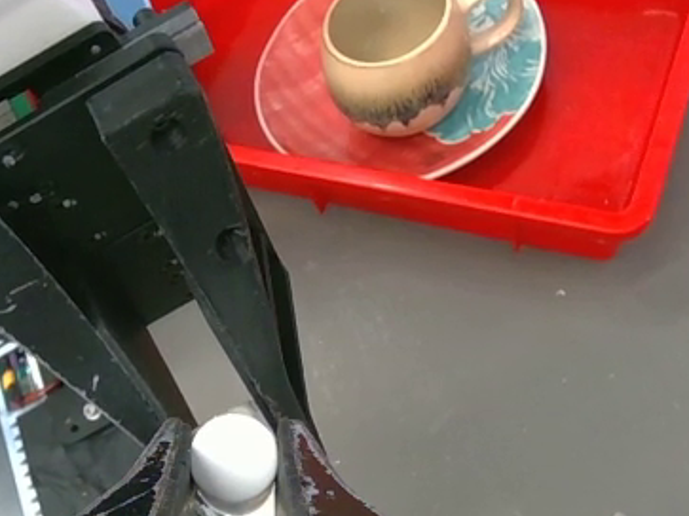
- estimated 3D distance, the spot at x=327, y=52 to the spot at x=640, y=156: 0.222 m
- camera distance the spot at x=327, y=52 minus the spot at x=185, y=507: 0.416 m
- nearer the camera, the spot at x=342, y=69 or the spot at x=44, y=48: the spot at x=44, y=48
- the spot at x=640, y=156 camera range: 0.534 m
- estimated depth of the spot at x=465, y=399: 0.489 m
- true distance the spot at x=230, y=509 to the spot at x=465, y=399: 0.383 m
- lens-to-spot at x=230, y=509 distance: 0.123 m
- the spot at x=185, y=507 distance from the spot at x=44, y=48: 0.106 m
